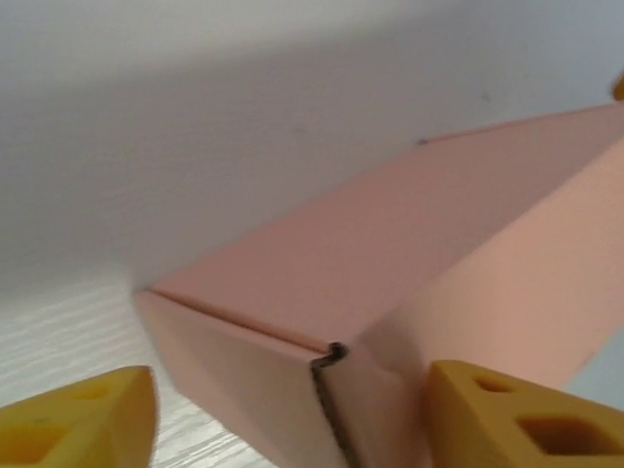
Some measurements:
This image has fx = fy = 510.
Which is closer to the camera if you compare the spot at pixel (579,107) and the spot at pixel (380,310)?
The spot at pixel (380,310).
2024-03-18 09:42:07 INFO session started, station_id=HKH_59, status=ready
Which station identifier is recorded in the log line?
The recorded station identifier is HKH_59.
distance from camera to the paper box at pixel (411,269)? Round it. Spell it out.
Ten centimetres.
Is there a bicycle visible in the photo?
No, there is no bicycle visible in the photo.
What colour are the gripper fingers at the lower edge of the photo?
Yellow
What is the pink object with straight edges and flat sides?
An open box
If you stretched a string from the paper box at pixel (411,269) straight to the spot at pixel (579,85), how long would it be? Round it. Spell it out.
Twenty-eight centimetres.
